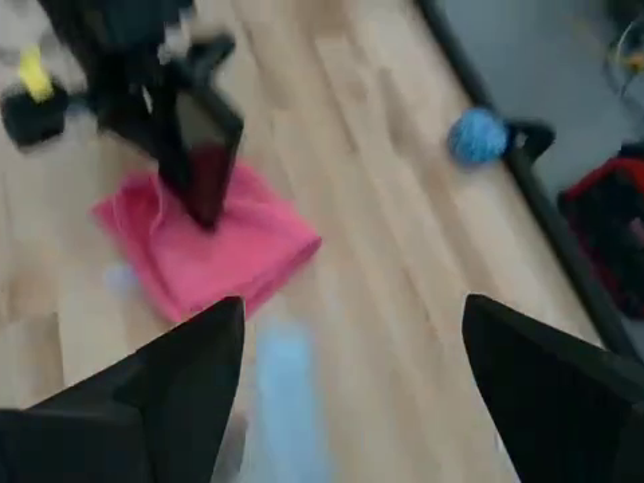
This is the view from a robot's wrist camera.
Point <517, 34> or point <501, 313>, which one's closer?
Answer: point <501, 313>
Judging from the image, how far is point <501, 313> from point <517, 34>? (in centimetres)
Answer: 269.7 cm
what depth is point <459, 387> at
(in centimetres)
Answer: 40.3 cm
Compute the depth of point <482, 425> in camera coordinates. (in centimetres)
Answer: 39.2 cm
